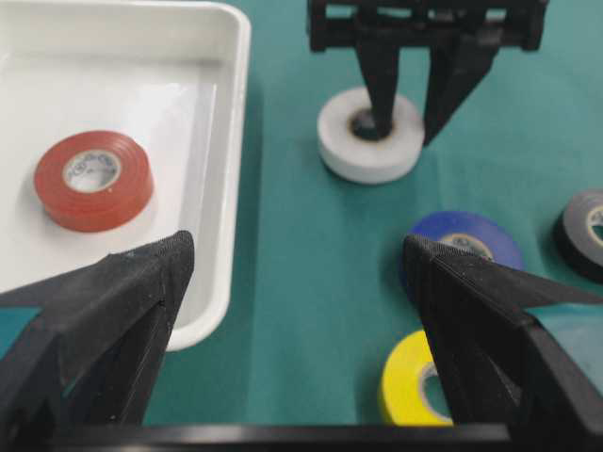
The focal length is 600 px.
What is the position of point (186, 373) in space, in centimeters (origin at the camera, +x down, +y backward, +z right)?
(8.6, -33.9, -6.0)

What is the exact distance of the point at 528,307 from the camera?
0.102 meters

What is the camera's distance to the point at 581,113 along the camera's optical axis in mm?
477

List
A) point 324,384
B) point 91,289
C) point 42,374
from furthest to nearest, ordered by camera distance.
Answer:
point 324,384 → point 91,289 → point 42,374

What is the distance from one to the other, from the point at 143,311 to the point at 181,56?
399mm

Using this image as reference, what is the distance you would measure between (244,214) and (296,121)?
9.5cm

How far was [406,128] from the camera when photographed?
41.9 cm

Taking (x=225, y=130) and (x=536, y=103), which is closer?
(x=225, y=130)

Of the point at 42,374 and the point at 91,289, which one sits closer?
the point at 42,374

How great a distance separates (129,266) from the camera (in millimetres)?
126

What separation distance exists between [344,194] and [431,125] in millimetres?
75

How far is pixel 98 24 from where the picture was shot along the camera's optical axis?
471 millimetres

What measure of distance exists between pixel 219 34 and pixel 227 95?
72mm

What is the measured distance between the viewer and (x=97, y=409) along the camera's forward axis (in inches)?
4.86

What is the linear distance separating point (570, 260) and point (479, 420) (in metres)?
0.302

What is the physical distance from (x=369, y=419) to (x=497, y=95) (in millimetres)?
290

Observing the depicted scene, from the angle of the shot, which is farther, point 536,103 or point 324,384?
point 536,103

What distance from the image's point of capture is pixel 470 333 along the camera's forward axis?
0.401 ft

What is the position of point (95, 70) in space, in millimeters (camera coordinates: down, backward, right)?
(-121, -479, -158)

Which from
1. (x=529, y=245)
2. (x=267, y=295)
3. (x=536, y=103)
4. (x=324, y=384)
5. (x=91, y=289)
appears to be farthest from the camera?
(x=536, y=103)

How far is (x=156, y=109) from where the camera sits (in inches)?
18.00

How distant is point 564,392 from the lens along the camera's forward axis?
8.8cm

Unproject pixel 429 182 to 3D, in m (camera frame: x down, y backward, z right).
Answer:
(-0.028, -0.428, 0.098)
